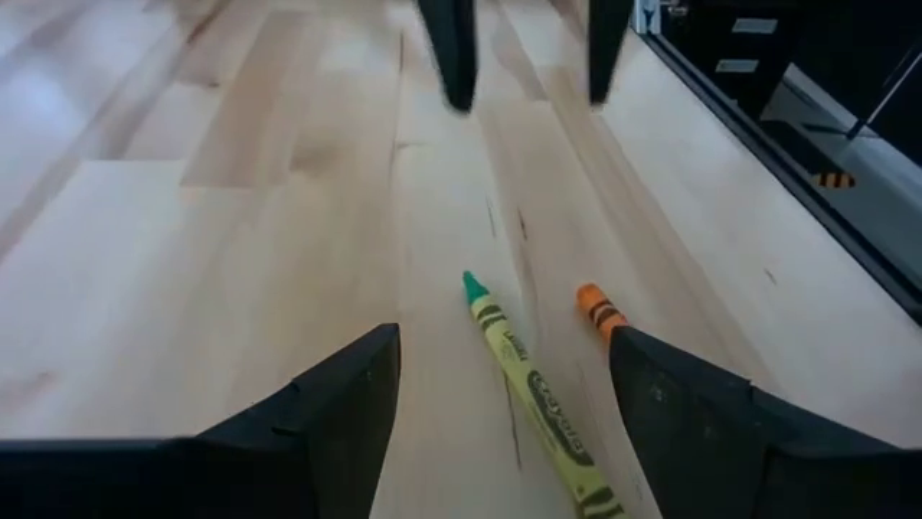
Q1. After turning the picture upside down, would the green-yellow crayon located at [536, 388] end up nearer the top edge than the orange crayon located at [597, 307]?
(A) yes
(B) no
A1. (A)

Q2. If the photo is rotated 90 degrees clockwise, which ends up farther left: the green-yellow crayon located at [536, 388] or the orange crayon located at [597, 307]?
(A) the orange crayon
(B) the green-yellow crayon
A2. (B)

